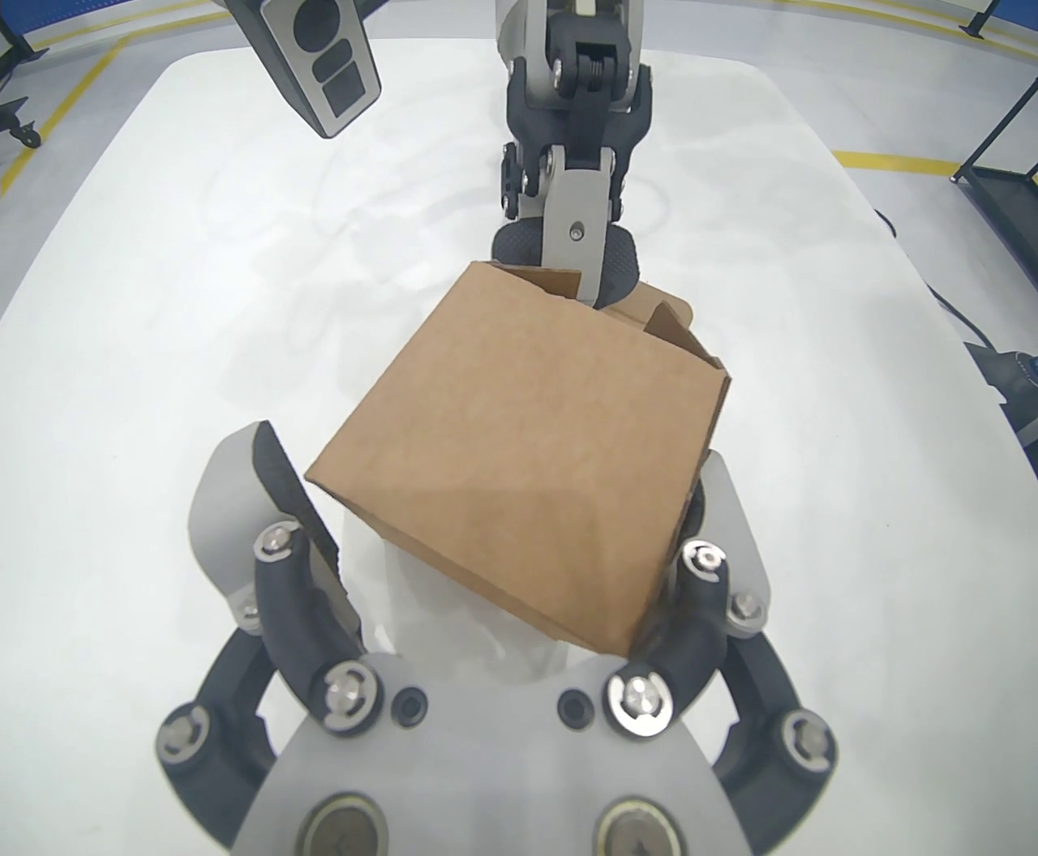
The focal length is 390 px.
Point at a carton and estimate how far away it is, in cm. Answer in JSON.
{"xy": [525, 421], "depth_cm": 9.4}
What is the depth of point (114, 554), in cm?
15.4
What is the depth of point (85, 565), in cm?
15.1
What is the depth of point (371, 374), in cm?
19.4
